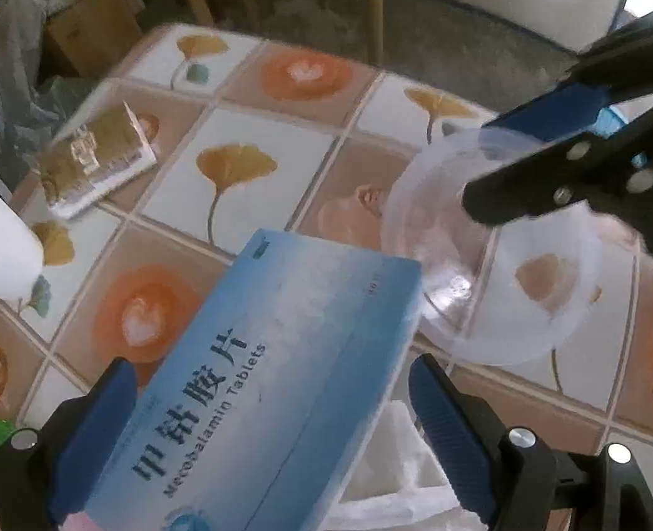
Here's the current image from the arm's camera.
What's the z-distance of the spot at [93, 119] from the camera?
Approximately 214mm.
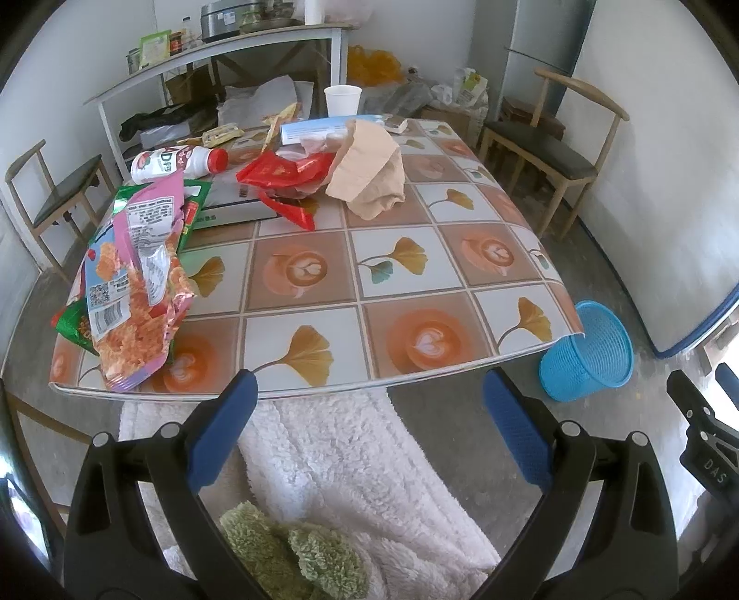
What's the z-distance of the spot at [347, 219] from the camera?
Approximately 313mm.
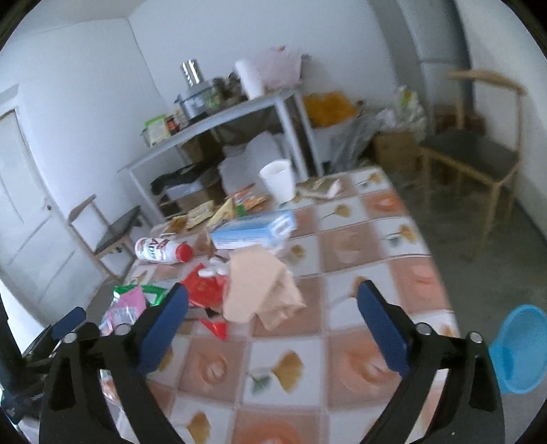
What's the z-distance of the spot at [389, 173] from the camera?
Approximately 1344mm.
